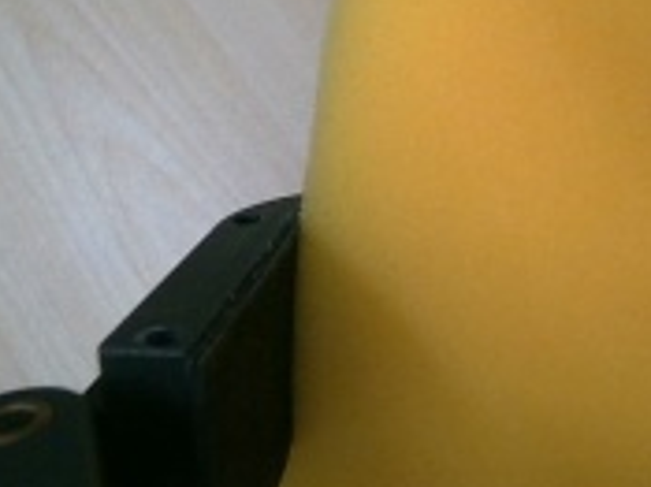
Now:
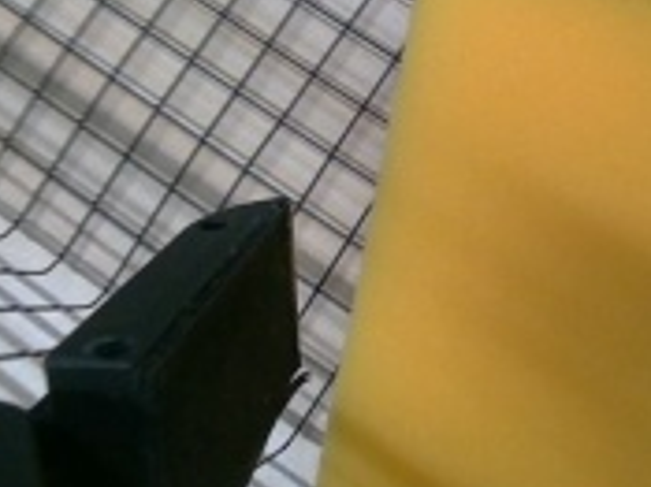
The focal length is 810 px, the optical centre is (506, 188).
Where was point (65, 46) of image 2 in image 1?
out of view
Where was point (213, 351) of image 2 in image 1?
on the gripper
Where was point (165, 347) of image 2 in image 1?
on the gripper
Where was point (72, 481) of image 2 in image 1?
on the gripper
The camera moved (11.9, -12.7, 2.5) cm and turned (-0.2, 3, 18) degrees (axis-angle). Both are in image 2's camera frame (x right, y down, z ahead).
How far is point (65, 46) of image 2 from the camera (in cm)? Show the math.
Same point in image 1: out of view, so can't triangulate
Depth ≈ 18.6 cm
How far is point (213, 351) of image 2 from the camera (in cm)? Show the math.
Same point in image 1: it moves with the camera, so can't triangulate
Depth ≈ 7.3 cm
